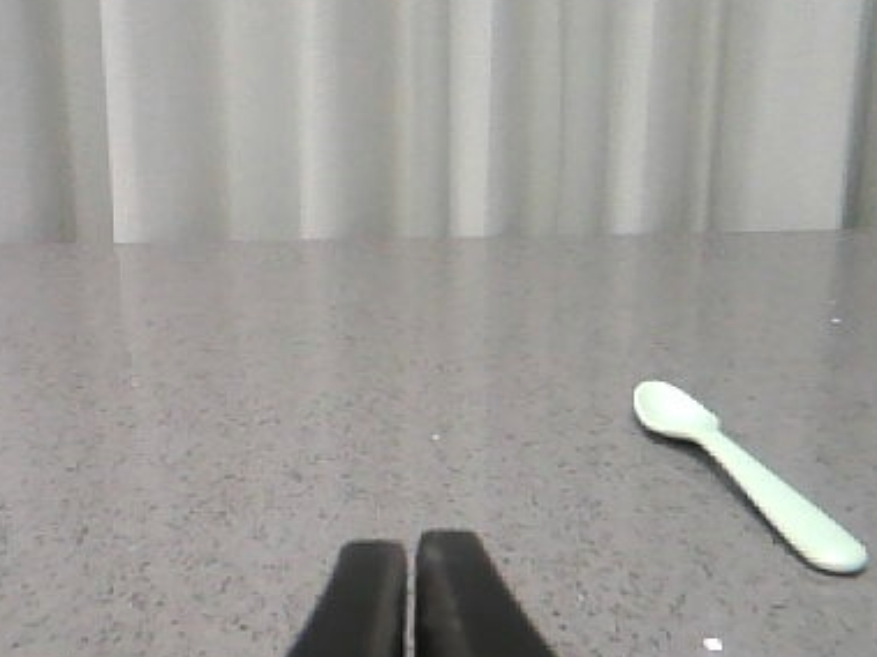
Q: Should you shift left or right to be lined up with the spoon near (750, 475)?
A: Right
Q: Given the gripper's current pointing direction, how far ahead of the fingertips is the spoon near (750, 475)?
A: 294mm
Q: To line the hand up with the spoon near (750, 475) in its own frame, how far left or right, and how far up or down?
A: 141mm right and 149mm down
